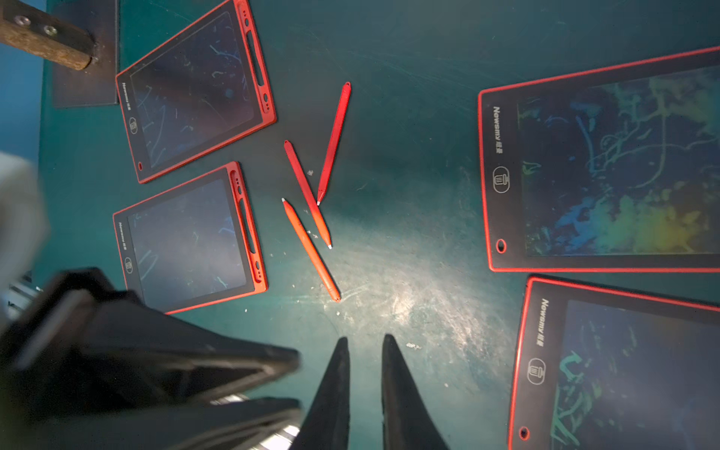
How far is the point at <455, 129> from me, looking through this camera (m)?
About 0.226 m
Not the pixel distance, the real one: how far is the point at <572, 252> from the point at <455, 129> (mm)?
About 134 mm
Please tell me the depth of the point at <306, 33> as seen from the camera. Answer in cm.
About 26.4 cm
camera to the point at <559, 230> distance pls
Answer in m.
About 0.206 m
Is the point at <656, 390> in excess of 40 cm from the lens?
No
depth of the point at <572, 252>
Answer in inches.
About 8.0 in
